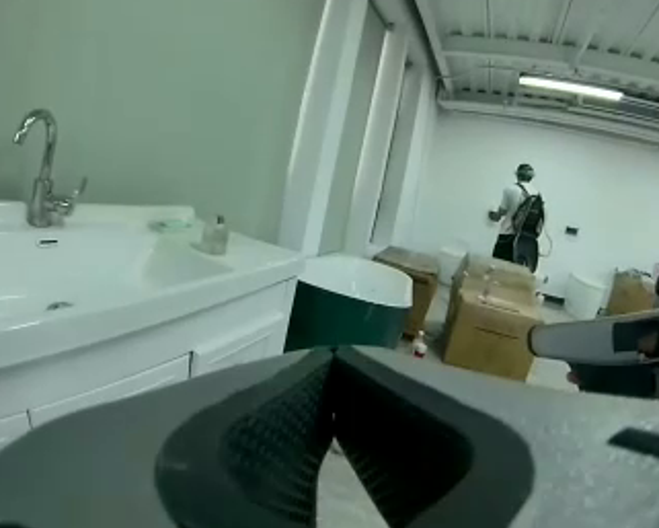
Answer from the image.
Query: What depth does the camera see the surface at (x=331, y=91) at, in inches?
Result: Roughly 65.2 in from the viewpoint.
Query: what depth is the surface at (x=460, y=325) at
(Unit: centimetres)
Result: 204.8 cm.
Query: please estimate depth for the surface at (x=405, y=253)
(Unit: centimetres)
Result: I'd estimate 274.6 cm.
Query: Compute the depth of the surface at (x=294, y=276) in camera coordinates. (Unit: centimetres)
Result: The depth is 85.3 cm.
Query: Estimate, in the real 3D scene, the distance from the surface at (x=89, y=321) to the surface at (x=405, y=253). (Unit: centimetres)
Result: That's roughly 259.7 cm.
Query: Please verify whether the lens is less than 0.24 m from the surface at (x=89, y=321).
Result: no
